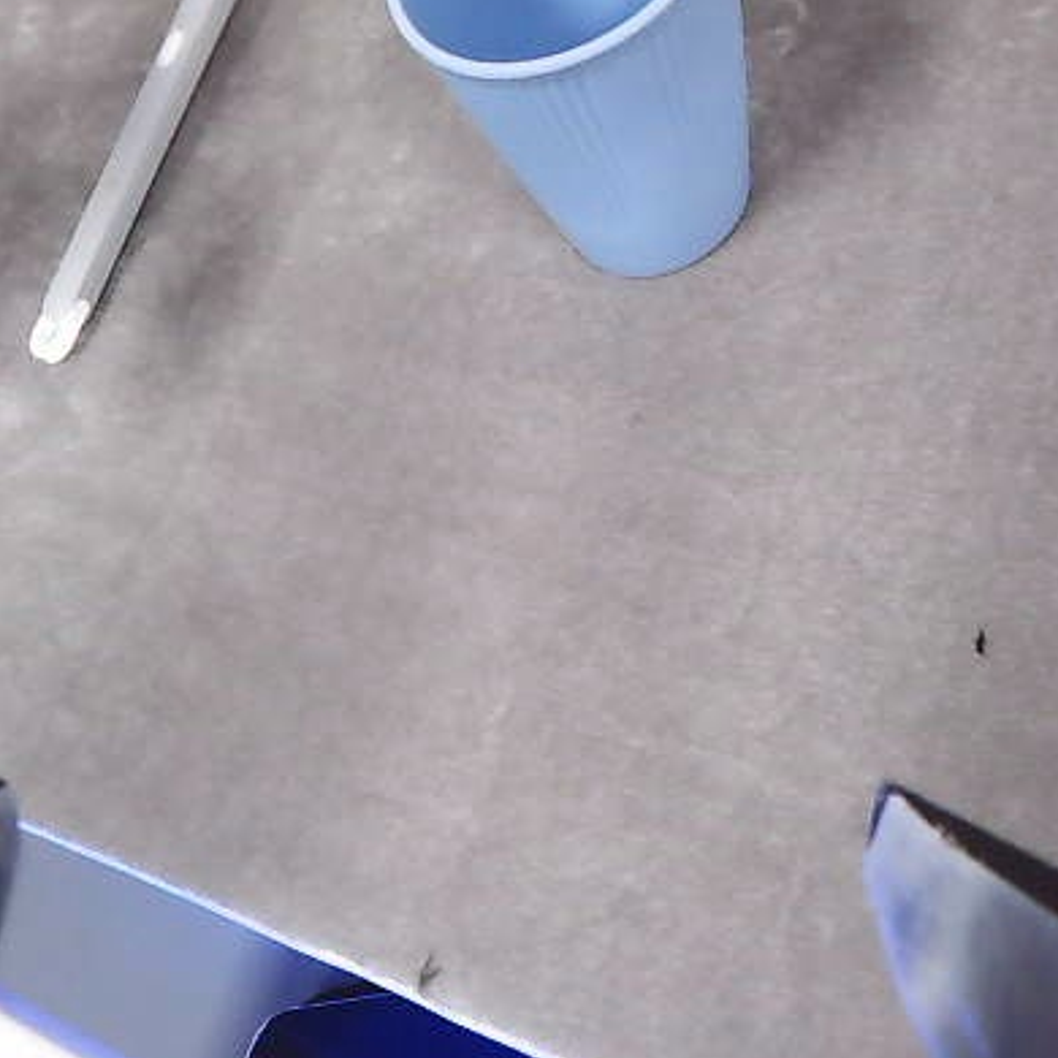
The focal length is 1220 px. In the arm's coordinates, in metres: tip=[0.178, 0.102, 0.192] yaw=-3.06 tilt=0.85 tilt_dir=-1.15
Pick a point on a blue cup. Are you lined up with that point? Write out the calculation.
Blue cup: at (630, 131)
Where the gripper would land if lowered straight down: (711, 984)
Error right in the image ≈ 0.008 m (as if seen from straight overhead; perspective puts the point's pixel left of the landing spot)
Error up in the image ≈ 0.183 m
Image right, in the arm's axes = (cos(yaw), sin(yaw)) = (cos(-3.06), sin(-3.06)) = (-0.997, -0.082)
Image up, in the arm's axes = (-sin(yaw), cos(yaw)) = (0.082, -0.997)
Move = error right × image right + error up × image up = 0.008 × (-0.997, -0.082) + 0.183 × (0.082, -0.997) = (0.007, -0.183) m
Target = tip + move = (0.178, 0.102) + (0.007, -0.183) = (0.185, -0.081) m
Distance to move = √(0.007² + (-0.183)²) = 0.183 m
Lined up (within 0.02 m)? 0.183 ≥ 0.02, so no
